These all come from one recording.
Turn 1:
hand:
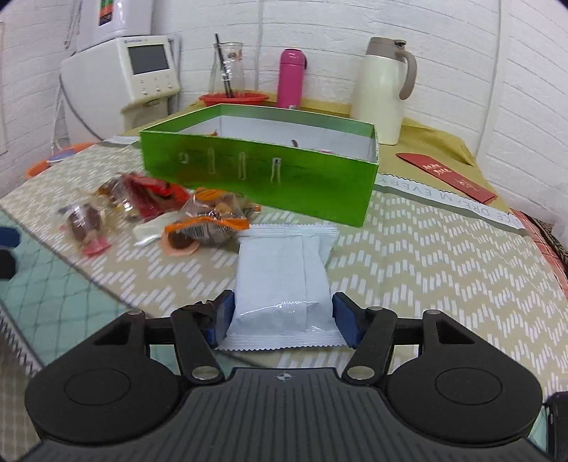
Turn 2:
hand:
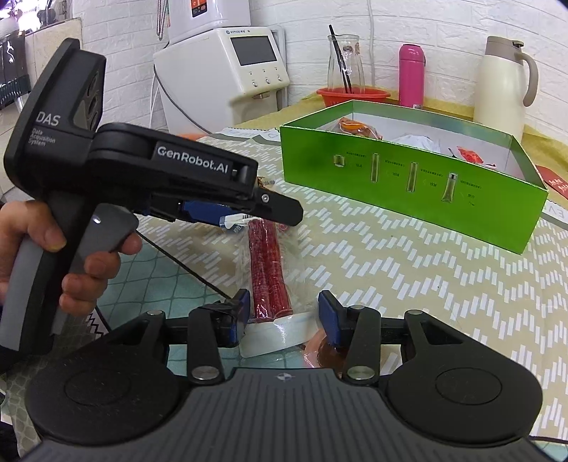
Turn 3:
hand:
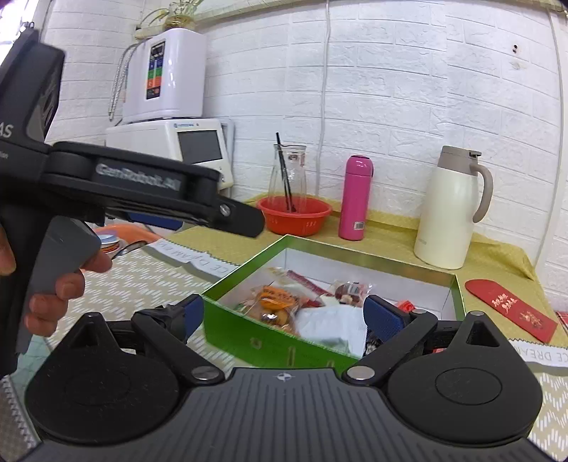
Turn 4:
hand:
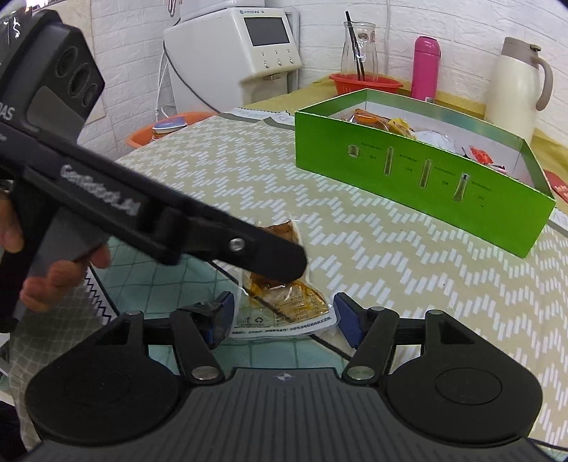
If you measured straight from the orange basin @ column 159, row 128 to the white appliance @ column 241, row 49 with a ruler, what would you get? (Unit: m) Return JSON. {"value_m": 0.333}
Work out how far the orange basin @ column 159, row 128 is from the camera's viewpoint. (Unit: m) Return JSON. {"value_m": 0.690}
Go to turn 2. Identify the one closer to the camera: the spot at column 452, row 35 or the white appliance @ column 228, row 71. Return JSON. {"value": "spot at column 452, row 35"}
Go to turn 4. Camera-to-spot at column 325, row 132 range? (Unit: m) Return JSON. {"value_m": 0.257}
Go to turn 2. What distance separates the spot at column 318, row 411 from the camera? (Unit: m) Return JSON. {"value_m": 0.044}
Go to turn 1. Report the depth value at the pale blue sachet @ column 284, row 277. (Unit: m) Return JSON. {"value_m": 0.144}
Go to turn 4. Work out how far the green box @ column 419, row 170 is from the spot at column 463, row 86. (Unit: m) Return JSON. {"value_m": 0.528}
